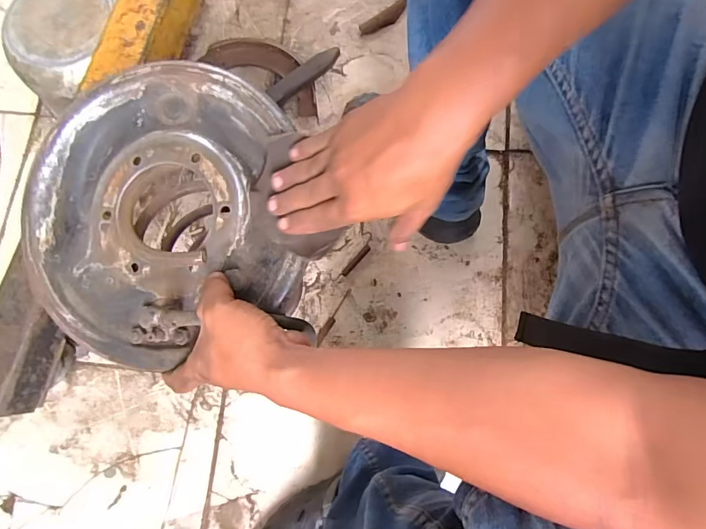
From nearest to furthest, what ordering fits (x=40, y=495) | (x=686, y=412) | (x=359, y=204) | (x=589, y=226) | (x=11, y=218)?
(x=686, y=412), (x=359, y=204), (x=589, y=226), (x=40, y=495), (x=11, y=218)

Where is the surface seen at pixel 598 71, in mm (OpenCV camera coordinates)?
(183, -144, 321)

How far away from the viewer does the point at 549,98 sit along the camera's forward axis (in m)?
0.356

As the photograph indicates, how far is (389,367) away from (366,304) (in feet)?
1.279

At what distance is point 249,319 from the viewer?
309mm

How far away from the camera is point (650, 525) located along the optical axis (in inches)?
7.34

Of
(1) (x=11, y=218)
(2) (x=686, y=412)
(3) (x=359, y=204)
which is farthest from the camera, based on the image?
(1) (x=11, y=218)

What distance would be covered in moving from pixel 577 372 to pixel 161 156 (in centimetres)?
36.8

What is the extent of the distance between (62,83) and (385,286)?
555 millimetres

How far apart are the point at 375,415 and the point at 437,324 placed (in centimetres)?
40.6

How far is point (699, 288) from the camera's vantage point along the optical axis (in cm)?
28.3

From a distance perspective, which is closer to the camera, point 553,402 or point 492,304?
point 553,402

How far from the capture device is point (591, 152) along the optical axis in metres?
0.336

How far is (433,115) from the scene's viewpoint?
0.824 ft

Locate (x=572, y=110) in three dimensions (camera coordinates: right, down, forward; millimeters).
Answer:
(173, -121, 338)

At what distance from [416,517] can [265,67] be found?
703mm

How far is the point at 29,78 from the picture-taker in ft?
2.044

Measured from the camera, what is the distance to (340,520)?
44.9cm

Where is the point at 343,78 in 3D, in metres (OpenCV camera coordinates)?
(-0.017, -0.324, 0.746)

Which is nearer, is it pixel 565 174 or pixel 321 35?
pixel 565 174

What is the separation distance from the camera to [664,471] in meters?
0.184

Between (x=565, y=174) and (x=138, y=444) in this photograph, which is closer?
(x=565, y=174)

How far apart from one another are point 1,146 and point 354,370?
76.7 cm
